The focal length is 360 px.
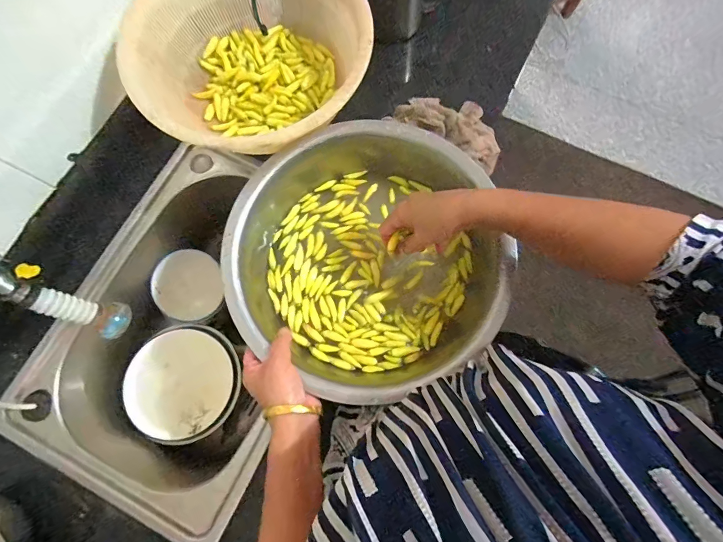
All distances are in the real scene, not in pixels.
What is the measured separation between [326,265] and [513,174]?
111.1 cm

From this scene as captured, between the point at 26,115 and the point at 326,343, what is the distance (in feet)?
1.571

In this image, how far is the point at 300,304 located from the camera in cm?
48.0

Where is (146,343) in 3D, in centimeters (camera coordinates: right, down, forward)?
(-36.7, 12.4, 62.7)

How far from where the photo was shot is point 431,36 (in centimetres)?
82.8

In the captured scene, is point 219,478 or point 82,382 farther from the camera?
point 82,382

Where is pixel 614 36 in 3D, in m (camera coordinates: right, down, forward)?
(1.003, -0.930, 1.386)

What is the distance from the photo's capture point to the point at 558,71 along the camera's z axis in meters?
1.342

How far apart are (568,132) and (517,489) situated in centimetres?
149.5

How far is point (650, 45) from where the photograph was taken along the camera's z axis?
1.354 m

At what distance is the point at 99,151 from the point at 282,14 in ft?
1.153

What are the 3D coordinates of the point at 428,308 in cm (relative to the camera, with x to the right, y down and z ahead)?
(9.0, 5.0, 47.5)

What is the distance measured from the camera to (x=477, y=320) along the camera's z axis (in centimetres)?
46.3

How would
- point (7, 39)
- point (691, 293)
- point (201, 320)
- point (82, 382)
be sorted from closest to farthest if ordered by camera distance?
point (691, 293), point (7, 39), point (82, 382), point (201, 320)

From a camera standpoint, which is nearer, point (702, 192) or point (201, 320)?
point (201, 320)

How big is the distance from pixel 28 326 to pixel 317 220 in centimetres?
46.1

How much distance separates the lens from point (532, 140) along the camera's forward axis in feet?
4.252

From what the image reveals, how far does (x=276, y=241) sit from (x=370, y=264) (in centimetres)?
13.5

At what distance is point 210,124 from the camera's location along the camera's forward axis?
0.517 metres

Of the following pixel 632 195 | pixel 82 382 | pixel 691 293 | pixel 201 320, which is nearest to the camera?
pixel 691 293

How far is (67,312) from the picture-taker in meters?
0.421

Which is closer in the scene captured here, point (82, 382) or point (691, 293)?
point (691, 293)

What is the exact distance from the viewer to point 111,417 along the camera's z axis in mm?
555
